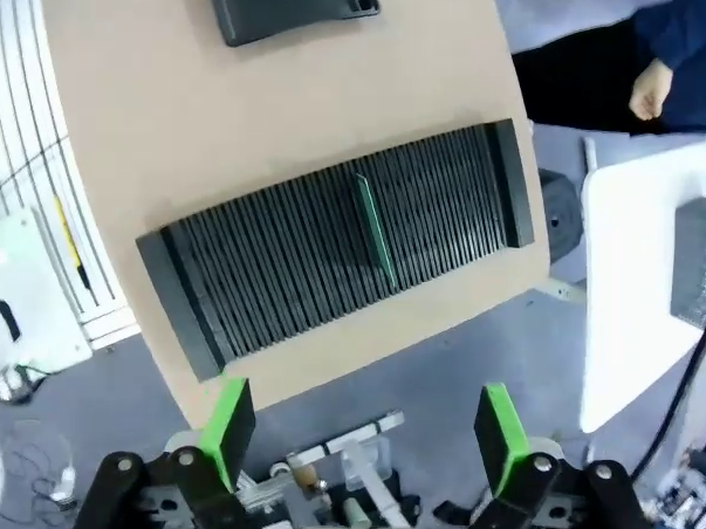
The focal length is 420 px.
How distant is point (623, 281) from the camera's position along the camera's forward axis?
2.430 ft

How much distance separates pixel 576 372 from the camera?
2104 millimetres

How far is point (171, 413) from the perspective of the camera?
4.523 feet

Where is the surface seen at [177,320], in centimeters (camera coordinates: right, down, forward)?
(-19.0, 5.9, 42.2)

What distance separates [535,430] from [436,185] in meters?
2.120

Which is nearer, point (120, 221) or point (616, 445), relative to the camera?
point (120, 221)

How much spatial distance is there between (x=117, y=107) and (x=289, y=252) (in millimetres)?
263

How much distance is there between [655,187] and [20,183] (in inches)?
45.90

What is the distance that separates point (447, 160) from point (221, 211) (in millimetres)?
284

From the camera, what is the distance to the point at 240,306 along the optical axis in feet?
1.530

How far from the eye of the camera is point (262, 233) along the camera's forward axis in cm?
45.9

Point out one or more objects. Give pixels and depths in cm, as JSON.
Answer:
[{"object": "rack", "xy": [278, 252], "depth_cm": 46.9}]

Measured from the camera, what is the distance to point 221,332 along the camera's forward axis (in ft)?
1.521

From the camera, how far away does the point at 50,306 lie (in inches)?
19.71

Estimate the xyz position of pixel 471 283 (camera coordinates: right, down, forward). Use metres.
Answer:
(0.172, 0.028, 0.593)

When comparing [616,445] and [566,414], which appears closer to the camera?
[566,414]

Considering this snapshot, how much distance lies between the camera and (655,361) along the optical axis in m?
0.872
